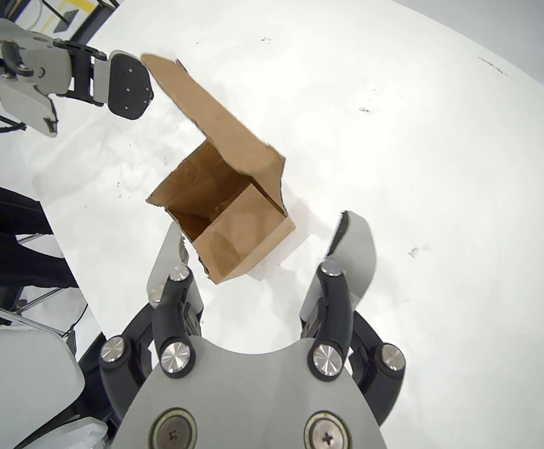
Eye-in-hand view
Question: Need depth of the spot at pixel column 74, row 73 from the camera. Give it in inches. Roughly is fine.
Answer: 7 in

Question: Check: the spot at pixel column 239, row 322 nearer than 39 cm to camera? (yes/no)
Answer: yes

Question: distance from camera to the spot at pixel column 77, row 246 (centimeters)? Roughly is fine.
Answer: 33 cm

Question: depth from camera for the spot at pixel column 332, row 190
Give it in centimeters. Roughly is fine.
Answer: 22 cm

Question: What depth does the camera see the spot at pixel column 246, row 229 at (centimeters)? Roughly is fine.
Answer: 16 cm

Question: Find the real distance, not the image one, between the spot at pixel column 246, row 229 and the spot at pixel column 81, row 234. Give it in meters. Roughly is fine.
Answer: 0.32 m

